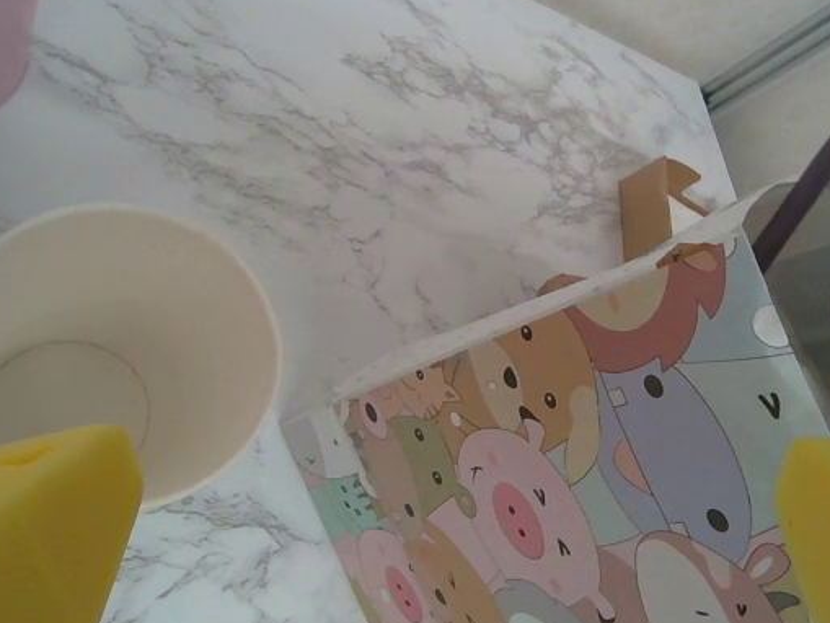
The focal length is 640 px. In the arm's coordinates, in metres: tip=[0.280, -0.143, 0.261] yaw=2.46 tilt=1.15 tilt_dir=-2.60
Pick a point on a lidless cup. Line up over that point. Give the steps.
Lidless cup: at (98, 351)
Where the gripper would land: (102, 559)
Gap right in the picture ≈ -0.029 m
Gap up in the picture ≈ 0.076 m
Picture right, in the arm's axes = (cos(yaw), sin(yaw)) = (cos(2.46), sin(2.46)) = (-0.777, 0.630)
Picture up, in the arm's axes = (-sin(yaw), cos(yaw)) = (-0.630, -0.777)
Move = gap right × picture right + gap up × picture up = -0.029 × (-0.777, 0.630) + 0.076 × (-0.630, -0.777) = (-0.025, -0.077) m
New position = tip + move = (0.280, -0.143) + (-0.025, -0.077) = (0.255, -0.220) m
Length of the move = √((-0.025)² + (-0.077)²) = 0.081 m
Lined up already (within 0.02 m)? 0.081 ≥ 0.02, so no
